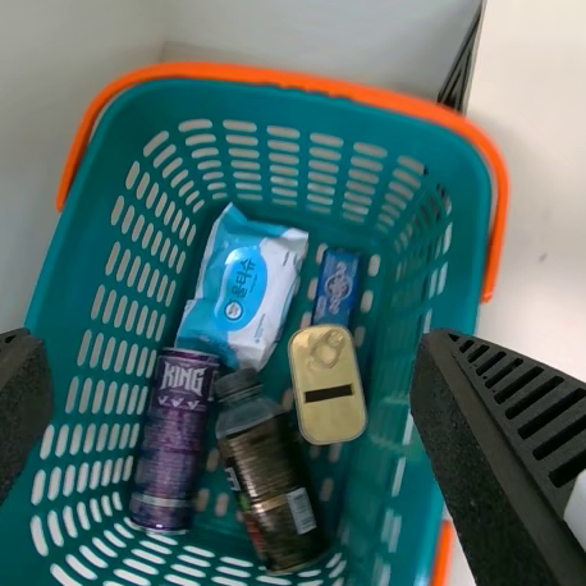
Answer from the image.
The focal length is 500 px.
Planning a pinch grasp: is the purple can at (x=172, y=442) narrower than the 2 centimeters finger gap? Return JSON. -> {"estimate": false}
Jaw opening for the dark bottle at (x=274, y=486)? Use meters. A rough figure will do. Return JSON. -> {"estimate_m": 0.06}
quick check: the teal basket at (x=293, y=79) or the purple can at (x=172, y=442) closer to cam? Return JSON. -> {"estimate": "teal basket"}
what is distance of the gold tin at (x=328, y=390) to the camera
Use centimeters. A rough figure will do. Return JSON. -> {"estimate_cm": 43}
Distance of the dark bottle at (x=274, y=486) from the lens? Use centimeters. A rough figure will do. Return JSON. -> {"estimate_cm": 40}
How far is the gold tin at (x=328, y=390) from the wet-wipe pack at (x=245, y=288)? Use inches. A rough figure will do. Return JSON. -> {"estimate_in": 5}
